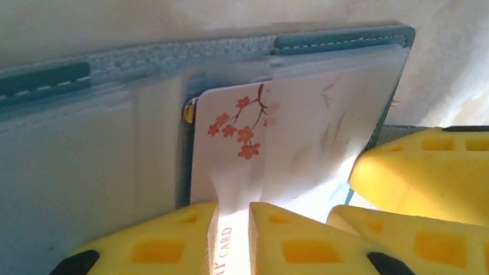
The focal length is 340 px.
Q: If the gripper were to line up with the card holder @ x=79, y=156, would it shift left or right?
A: Left.
Q: need the TCP aimed at the card holder @ x=79, y=156, camera frame up or down?
A: Up.
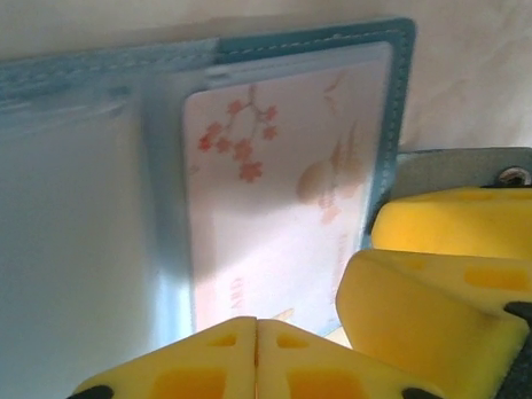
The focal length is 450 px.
Q: need the TCP aimed at the white card @ x=280, y=149, camera frame up or down?
A: Up.
